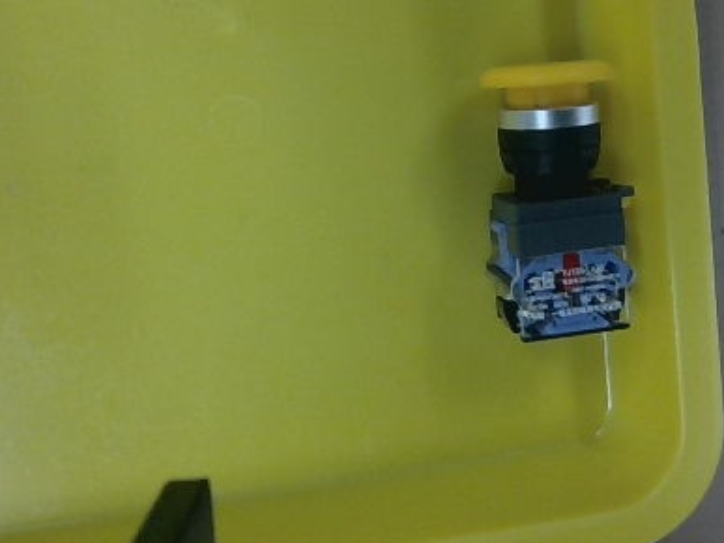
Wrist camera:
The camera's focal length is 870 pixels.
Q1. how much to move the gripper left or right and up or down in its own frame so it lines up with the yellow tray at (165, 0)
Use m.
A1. 0.082 to the left; 0.098 up

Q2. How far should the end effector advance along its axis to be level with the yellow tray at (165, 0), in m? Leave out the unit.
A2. 0.101

